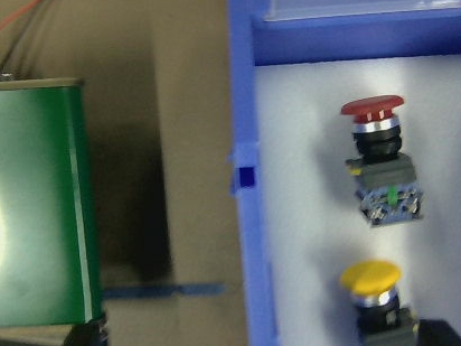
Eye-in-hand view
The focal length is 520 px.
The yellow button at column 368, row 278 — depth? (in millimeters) About 330 mm.
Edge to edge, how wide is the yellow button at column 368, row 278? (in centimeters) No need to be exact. My estimate is 4 cm.
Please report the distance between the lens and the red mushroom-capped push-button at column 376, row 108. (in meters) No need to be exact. Its depth is about 0.31 m.
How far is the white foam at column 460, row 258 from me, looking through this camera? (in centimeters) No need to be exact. Maybe 35 cm.
